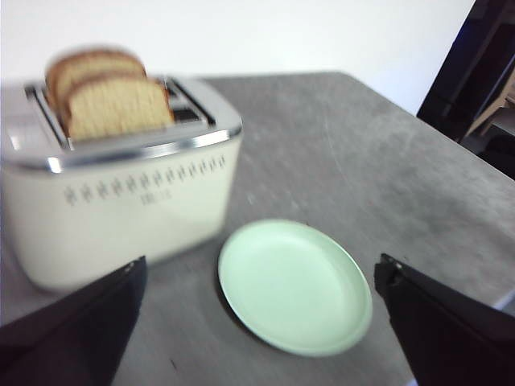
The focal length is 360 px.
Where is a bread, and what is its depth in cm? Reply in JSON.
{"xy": [108, 104], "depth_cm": 34.6}
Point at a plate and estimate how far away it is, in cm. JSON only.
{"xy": [292, 285], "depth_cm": 48.9}
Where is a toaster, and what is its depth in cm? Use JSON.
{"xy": [92, 205], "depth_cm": 34.6}
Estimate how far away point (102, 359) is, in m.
0.10
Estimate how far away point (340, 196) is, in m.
0.67
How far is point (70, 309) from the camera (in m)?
0.09
